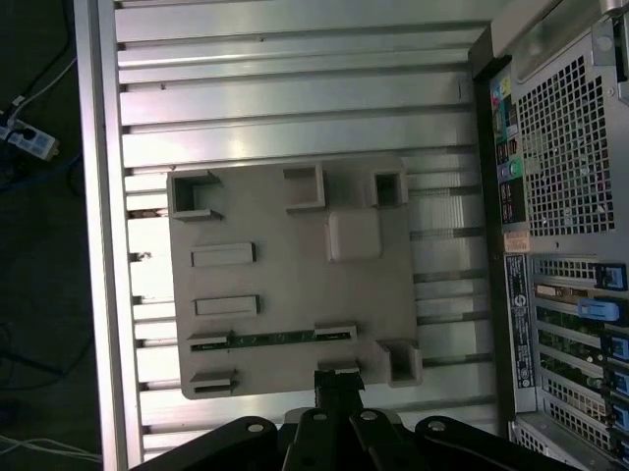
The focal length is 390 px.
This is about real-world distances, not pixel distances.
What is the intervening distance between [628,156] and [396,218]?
0.178m

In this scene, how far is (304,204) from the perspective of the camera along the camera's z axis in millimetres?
316

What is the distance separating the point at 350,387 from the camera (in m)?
0.147

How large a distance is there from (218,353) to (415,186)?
23.6 centimetres

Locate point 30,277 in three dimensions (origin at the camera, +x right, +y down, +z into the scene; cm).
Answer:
(-85.6, 11.2, 116.1)

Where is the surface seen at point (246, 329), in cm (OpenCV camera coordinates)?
(-6.1, 8.0, 34.9)

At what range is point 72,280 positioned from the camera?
3.824 ft

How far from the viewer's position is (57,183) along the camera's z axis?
117.2cm

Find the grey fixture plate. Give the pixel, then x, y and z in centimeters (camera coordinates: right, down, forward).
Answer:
(286, 285), at (-2.5, 4.0, 35.1)

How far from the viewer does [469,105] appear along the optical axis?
0.367 metres

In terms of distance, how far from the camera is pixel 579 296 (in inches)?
11.08

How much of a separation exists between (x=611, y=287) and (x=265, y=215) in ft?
0.842

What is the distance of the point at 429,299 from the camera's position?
1.189 ft

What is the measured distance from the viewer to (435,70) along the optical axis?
36.7 cm

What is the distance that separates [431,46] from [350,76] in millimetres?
84

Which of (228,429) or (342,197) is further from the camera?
(342,197)

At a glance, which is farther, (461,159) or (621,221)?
(461,159)

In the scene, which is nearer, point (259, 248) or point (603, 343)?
point (603, 343)
